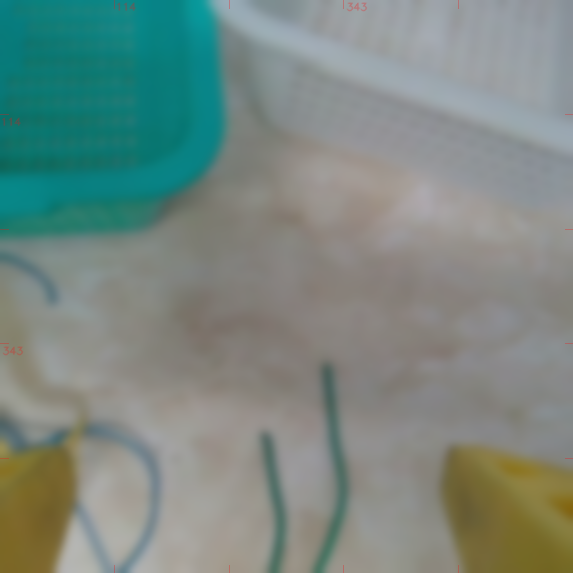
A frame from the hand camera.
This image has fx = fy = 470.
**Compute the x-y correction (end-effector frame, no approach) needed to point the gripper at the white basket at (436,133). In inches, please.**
The alignment correction needed for the white basket at (436,133) in the gripper frame is 3.6 inches right and 1.6 inches up.

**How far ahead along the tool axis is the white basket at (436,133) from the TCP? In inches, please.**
Along the tool axis, the white basket at (436,133) sits beyond the tool tip by 7.1 inches.

